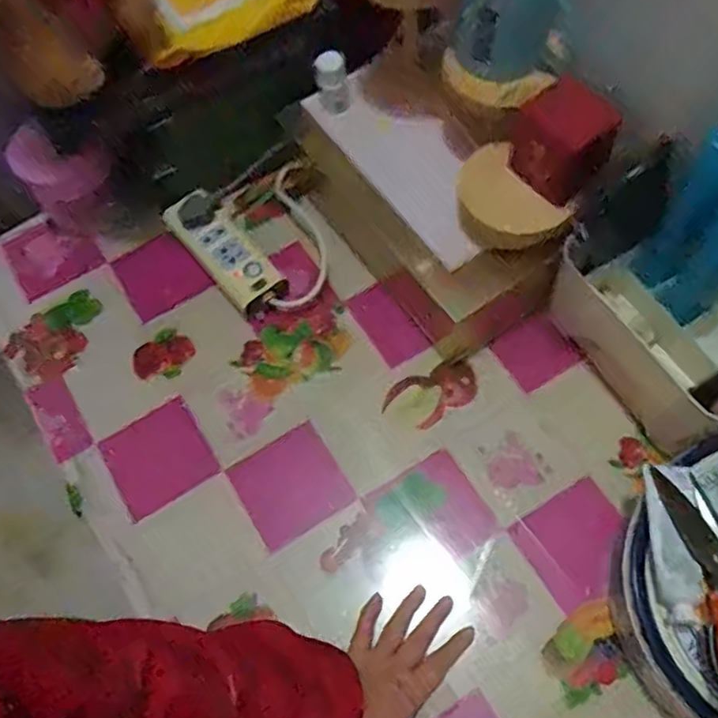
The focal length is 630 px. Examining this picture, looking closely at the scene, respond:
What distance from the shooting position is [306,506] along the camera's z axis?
24.66 inches

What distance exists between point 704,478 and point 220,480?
0.444m

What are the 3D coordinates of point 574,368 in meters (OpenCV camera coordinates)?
(0.220, 0.011, 0.635)

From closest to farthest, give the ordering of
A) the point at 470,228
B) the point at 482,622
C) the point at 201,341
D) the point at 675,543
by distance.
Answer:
the point at 675,543 → the point at 482,622 → the point at 470,228 → the point at 201,341

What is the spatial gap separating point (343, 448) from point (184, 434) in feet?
0.532

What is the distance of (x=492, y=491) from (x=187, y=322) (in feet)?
1.206

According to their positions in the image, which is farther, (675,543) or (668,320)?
(668,320)

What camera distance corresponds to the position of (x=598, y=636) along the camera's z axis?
0.513 metres

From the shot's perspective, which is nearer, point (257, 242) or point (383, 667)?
point (383, 667)

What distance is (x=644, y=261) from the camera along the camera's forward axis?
1.822ft

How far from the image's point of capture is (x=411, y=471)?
0.600m

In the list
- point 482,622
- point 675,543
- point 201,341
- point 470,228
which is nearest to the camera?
point 675,543

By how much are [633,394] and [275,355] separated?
0.372 m

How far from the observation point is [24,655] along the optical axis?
0.297 meters

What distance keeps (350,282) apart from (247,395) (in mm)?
163

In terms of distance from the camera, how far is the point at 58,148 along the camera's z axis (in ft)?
2.104

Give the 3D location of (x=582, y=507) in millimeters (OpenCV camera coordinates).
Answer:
(209, 139, 567)

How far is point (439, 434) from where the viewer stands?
2.041 feet

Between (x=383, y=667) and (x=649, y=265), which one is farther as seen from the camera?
(x=649, y=265)

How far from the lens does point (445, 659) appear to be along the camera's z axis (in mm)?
511

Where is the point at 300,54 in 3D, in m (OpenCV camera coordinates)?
(-0.058, -0.305, 0.684)

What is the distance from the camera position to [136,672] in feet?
1.100

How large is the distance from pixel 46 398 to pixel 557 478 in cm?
51.6
